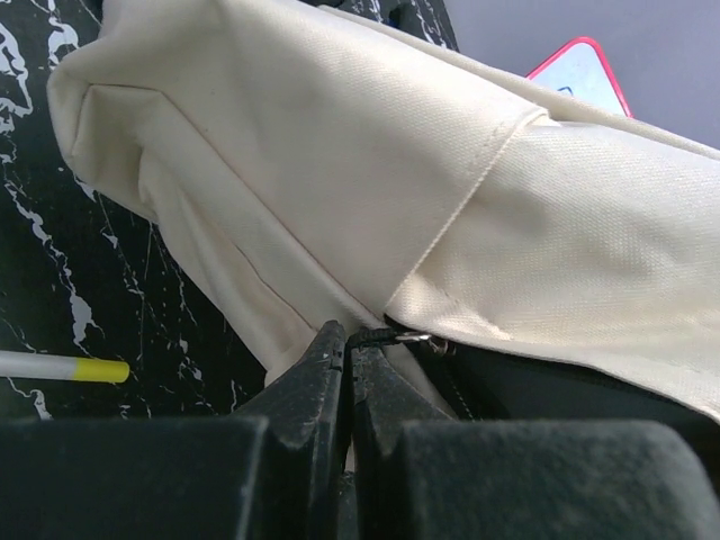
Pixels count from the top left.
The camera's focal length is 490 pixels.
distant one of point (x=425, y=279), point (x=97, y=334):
point (x=97, y=334)
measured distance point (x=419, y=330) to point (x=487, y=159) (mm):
50
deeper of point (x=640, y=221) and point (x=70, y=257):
point (x=70, y=257)
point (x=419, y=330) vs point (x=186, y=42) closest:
point (x=419, y=330)
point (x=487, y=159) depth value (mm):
129
